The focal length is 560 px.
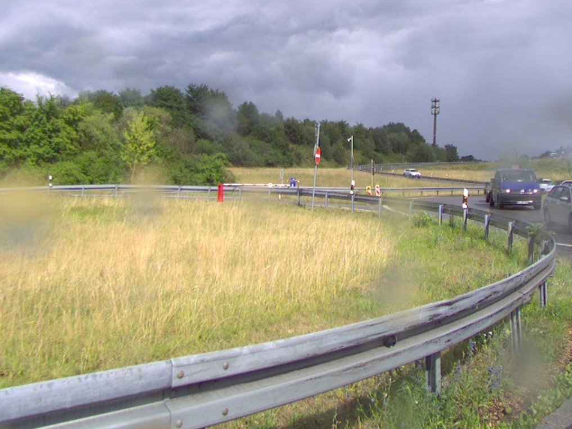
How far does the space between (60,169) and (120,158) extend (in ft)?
19.4

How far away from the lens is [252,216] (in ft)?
73.6

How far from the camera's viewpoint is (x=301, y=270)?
9660 mm

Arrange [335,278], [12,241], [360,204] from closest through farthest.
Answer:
[335,278]
[12,241]
[360,204]

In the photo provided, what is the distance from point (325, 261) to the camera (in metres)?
10.3

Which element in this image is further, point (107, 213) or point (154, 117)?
point (154, 117)

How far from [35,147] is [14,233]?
33096mm

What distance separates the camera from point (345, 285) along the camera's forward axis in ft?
28.8

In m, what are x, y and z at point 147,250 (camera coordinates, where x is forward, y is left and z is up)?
(12.52, 3.11, -0.77)

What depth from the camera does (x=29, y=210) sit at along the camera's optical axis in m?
25.1

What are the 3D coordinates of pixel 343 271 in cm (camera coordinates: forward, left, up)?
(997, -102, -96)

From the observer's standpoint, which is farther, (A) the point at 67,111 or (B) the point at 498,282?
(A) the point at 67,111

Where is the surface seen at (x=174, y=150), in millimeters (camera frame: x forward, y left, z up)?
(54197, 10785, 5985)

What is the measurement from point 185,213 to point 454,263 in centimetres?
1576

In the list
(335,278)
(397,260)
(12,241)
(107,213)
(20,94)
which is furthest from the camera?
(20,94)

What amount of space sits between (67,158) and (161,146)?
8.56 meters

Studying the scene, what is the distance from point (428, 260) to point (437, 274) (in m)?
1.92

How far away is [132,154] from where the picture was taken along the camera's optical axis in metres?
52.5

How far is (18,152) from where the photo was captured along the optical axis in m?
48.9

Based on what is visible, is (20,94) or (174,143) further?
(174,143)

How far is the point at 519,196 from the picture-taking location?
2592 cm

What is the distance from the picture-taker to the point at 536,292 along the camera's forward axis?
7860 mm

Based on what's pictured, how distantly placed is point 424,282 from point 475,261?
8.95 ft
